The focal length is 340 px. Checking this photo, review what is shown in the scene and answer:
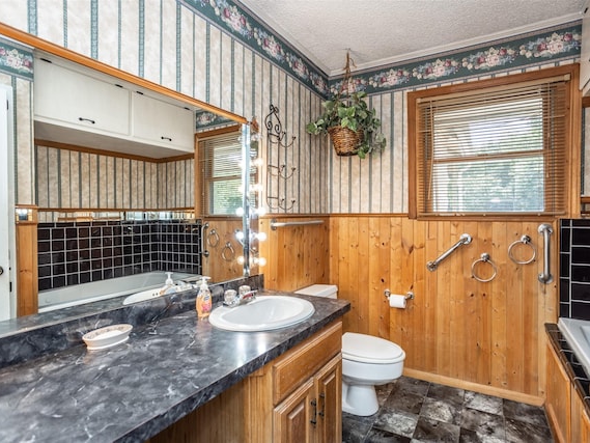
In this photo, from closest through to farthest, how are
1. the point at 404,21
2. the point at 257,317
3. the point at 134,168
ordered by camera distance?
1. the point at 134,168
2. the point at 257,317
3. the point at 404,21

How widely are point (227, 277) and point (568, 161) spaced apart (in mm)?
2245

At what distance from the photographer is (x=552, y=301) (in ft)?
7.05

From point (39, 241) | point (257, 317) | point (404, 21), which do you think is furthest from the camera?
point (404, 21)

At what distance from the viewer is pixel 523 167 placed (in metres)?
2.22

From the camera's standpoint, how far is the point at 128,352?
1.16m

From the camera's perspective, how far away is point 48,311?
122 cm

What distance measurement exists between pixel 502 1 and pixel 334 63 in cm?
121

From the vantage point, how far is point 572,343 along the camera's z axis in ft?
5.57

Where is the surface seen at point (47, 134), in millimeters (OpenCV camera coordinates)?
(-854, -301, 1196)

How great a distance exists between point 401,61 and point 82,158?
2331mm

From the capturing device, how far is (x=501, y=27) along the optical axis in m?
2.16

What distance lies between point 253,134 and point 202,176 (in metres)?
0.51

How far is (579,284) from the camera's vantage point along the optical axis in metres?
2.01

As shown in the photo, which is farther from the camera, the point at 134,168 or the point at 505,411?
the point at 505,411

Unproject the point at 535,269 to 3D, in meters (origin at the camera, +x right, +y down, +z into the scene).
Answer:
(1.62, 0.32, 2.19)

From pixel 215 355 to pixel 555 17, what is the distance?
2723 millimetres

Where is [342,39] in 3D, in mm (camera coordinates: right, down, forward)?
(338, -1277, 2347)

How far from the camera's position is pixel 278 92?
2345 mm

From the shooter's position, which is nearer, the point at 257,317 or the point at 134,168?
the point at 134,168

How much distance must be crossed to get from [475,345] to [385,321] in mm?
670

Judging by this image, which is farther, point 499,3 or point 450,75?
point 450,75

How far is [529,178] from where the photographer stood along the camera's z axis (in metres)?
2.21
